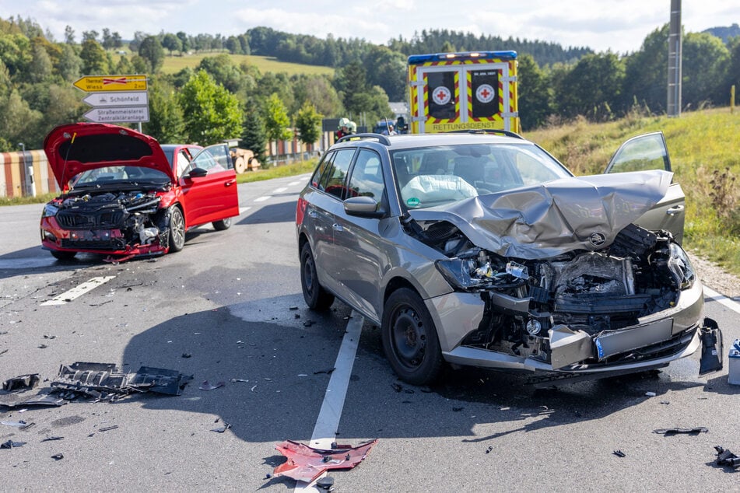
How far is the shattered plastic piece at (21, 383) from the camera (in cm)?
546.9
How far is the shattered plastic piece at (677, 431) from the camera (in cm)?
425.8
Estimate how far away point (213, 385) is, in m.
5.426
